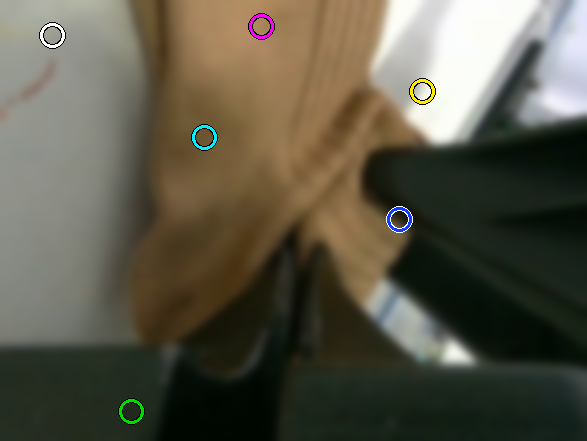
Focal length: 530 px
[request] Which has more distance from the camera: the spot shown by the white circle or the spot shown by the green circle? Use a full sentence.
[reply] Comparing the spot shown by the white circle and the spot shown by the green circle, the more distant object is the spot shown by the white circle.
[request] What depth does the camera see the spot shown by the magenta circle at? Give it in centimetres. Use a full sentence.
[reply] Seen from the camera, the spot shown by the magenta circle lies at a depth of 10.3cm.
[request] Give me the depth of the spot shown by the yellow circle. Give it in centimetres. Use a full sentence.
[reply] The spot shown by the yellow circle sits 22.5cm from the camera.
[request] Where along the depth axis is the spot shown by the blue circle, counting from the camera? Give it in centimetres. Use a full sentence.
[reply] The spot shown by the blue circle sits 14.4cm from the camera.
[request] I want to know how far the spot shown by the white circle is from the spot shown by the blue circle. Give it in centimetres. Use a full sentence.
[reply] Going straight from the spot shown by the white circle to the spot shown by the blue circle covers 9.8cm.
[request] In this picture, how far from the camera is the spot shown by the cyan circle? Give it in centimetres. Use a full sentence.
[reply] From the lens, the spot shown by the cyan circle is about 10.4cm away.
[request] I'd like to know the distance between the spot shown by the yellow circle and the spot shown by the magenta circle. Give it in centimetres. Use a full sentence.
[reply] The vector from the spot shown by the yellow circle to the spot shown by the magenta circle has a length of 13.8cm.
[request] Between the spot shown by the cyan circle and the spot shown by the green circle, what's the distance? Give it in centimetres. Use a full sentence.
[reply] Going straight from the spot shown by the cyan circle to the spot shown by the green circle covers 7.7cm.
